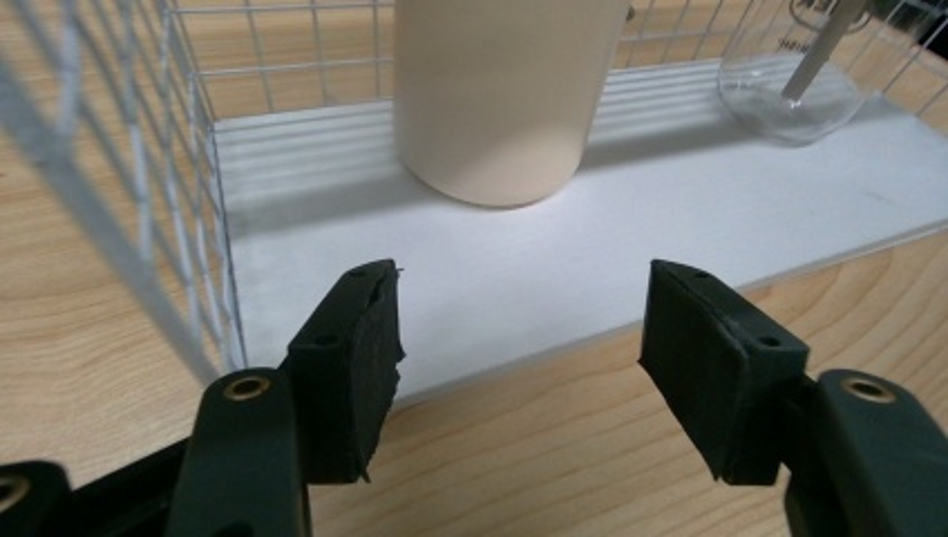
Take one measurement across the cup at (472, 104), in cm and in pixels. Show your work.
Physical size ≈ 7.9 cm
Endpoints: (394, 104), (598, 104)
Size in pixels = 598 - 394 = 204 px
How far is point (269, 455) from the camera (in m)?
0.055
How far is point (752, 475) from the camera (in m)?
0.076
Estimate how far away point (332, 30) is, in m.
0.297
